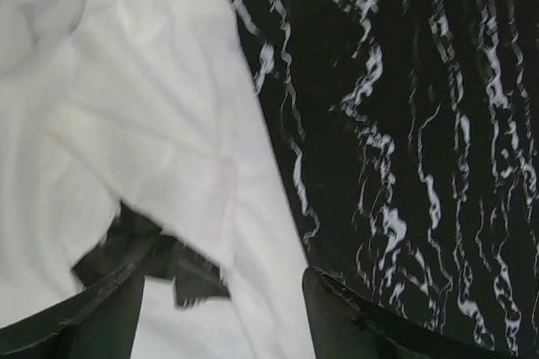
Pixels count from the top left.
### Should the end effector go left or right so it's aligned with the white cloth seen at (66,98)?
left

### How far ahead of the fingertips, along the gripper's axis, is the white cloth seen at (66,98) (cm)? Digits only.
14.7

